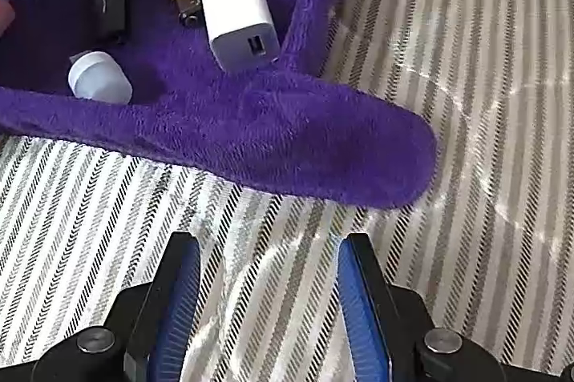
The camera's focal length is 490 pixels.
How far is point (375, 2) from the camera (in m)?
0.220
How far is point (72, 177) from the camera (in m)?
0.206
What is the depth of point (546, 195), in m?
0.165
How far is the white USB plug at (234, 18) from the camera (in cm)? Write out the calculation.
Real size: about 2.6 cm
Edge pixels: (206, 27), (268, 9)
Size in pixels = sqrt((268 - 206)^2 + (27 - 9)^2) = 65 px
Depth = focal length * real size / size in pixels = 490 * 2.6 / 65 = 19.6 cm
